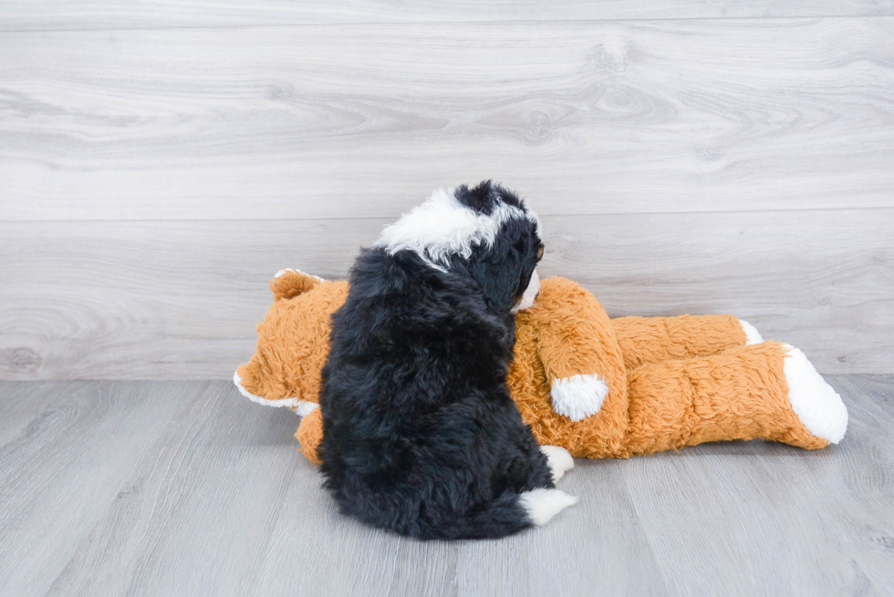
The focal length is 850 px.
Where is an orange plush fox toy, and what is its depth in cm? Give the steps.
Position in the image: (585, 375)
Opposite edges: (261, 343), (840, 402)
Span in the image = √((840 − 261)² + (402 − 343)²) = 582 px
True span ≈ 52.1 cm
Depth = focal length × true span / span in the image = 850 × 52.1 / 582 = 76.1 cm
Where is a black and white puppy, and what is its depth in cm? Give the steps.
Position in the image: (438, 375)
Opposite edges: (430, 537), (449, 192)
Span in the image = √((449 − 430)² + (537 − 192)²) = 346 px
True span ≈ 27.4 cm
Depth = focal length × true span / span in the image = 850 × 27.4 / 346 = 67.3 cm
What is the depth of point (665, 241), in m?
0.88
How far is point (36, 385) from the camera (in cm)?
97.5
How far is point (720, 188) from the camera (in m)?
0.86
